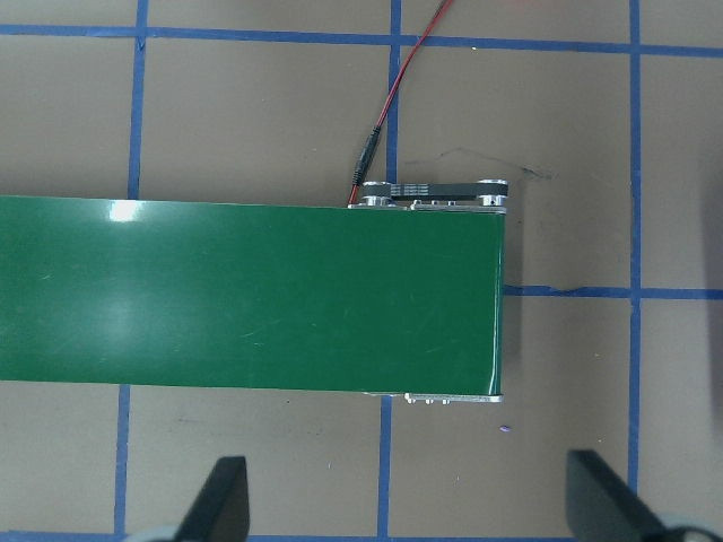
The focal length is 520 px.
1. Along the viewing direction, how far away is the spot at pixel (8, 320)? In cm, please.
Estimated at 41.8cm.
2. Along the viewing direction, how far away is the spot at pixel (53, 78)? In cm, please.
Estimated at 49.5cm.
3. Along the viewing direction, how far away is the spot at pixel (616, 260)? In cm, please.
Estimated at 50.8cm.
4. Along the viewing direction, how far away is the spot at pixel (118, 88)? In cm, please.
Estimated at 49.6cm.
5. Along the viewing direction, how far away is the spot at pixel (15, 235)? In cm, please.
Estimated at 42.0cm.
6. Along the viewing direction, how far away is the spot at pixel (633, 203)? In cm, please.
Estimated at 51.0cm.
